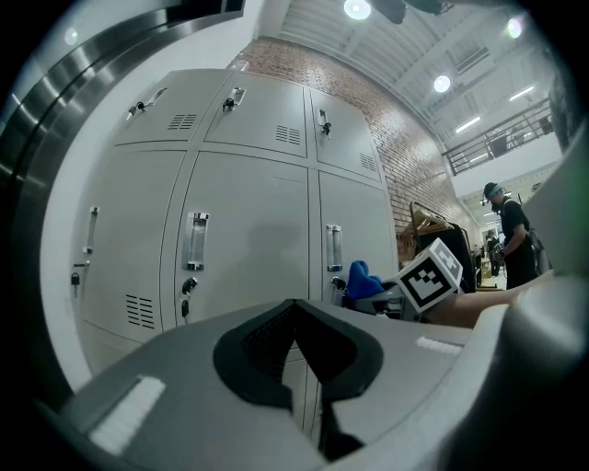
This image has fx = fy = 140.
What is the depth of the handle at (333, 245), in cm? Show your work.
Physical size ≈ 10.9 cm
Endpoints: (333, 224), (334, 270)
Size in pixels = √((334 - 333)² + (270 - 224)²) = 46 px
Depth = focal length × physical size / size in pixels = 140 × 10.9 / 46 = 33.2 cm
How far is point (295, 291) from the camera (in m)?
0.271
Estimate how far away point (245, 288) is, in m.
0.242
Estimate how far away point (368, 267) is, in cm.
34.4
